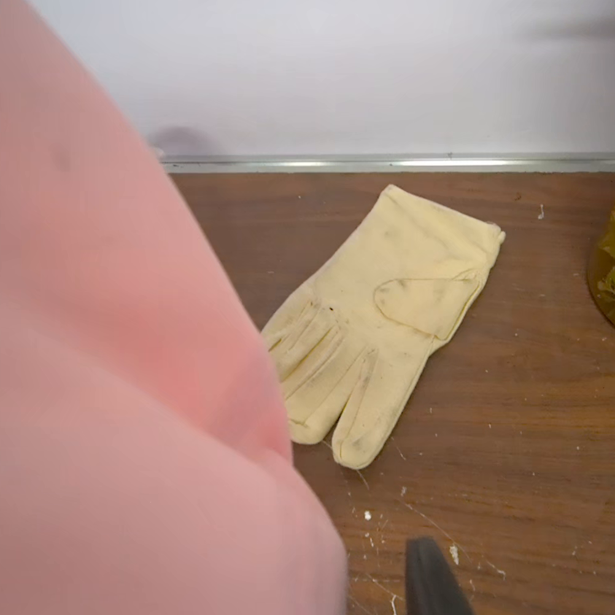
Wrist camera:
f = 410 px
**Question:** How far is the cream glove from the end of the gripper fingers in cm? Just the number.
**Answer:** 25

